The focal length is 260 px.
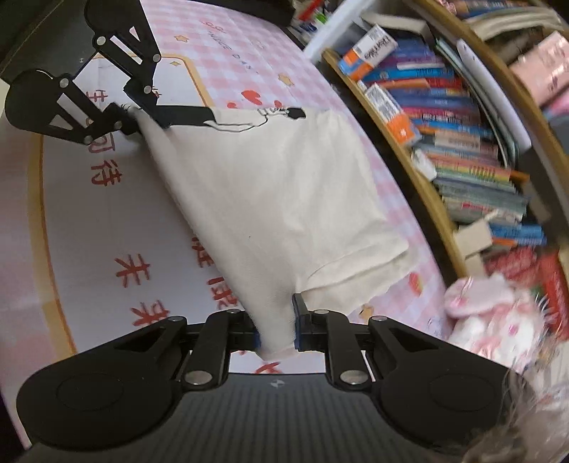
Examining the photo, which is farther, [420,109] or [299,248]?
[420,109]

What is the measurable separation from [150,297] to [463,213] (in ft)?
1.810

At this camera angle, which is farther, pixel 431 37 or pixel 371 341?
pixel 431 37

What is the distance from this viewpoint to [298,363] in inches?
7.38

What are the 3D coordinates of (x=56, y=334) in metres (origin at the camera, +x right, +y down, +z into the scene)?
(-0.124, 0.054, 0.106)

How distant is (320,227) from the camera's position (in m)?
0.249

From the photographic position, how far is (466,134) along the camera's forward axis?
400 millimetres

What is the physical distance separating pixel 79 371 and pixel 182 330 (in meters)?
0.038

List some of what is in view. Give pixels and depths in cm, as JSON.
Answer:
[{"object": "mat", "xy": [106, 220], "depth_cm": 15.2}, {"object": "T-shirt", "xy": [270, 185], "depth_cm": 21.8}]

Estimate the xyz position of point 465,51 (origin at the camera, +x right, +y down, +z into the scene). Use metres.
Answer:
(0.326, -0.320, 0.276)

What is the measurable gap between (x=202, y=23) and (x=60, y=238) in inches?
17.71

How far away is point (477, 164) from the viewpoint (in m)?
0.403

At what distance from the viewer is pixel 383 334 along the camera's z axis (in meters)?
0.074

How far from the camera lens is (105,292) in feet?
0.440

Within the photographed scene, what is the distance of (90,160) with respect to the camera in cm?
15.9

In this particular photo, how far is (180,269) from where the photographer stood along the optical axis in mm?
168

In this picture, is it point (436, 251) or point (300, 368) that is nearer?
point (300, 368)

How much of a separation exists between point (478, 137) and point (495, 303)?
0.318 m
